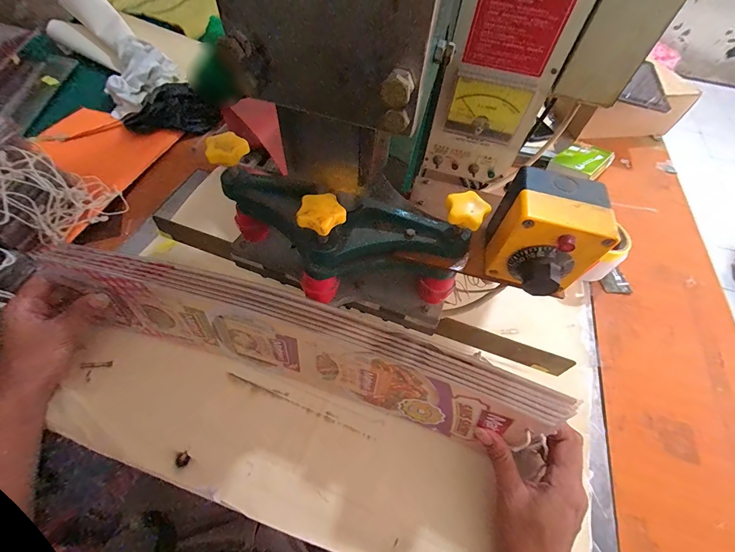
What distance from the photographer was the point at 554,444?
311 mm

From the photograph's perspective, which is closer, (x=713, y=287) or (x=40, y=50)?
(x=713, y=287)

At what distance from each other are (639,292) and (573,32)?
41.4 centimetres

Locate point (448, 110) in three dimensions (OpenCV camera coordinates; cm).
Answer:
(11.3, -23.0, 44.0)

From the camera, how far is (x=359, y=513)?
1.109 ft

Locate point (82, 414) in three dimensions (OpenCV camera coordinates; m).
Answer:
(-0.350, 0.169, 0.387)

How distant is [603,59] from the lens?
0.350m

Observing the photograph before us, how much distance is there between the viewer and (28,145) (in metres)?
0.446

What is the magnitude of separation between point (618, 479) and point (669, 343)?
23.7 cm

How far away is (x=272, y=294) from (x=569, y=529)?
1.165 ft

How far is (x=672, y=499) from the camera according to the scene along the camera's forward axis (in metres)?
0.360

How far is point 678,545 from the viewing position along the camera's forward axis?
0.336m

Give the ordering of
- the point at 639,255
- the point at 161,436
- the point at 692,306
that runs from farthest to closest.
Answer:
the point at 639,255 → the point at 692,306 → the point at 161,436

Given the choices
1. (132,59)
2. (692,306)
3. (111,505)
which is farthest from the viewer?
(132,59)

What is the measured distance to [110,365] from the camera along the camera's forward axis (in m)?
0.412

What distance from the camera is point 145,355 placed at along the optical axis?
0.422m

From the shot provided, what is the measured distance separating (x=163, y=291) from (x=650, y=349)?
26.14 inches

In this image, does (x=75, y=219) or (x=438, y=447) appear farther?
(x=75, y=219)

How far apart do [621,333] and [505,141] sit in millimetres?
340

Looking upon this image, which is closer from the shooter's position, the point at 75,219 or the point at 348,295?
the point at 348,295

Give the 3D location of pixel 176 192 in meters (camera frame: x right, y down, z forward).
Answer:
(-0.365, -0.159, 0.604)

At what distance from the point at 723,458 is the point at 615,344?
0.160 m

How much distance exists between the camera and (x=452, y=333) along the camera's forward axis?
402mm
